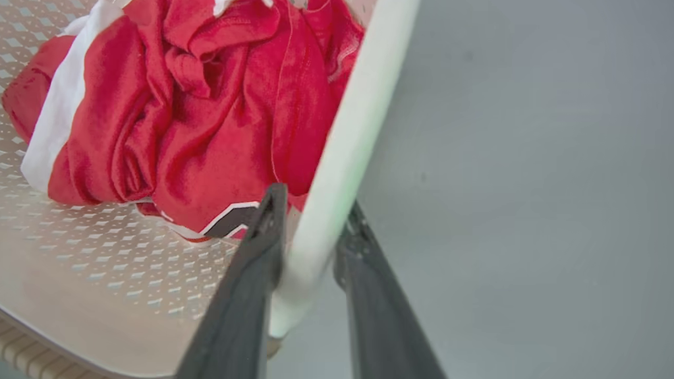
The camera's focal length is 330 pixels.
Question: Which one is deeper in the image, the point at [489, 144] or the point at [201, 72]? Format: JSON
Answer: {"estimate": "point at [489, 144]"}

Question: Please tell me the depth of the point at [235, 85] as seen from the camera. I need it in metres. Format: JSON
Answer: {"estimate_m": 0.201}

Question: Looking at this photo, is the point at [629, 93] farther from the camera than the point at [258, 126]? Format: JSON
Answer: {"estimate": true}

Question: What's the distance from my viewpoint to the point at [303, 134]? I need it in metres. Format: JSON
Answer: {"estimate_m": 0.210}

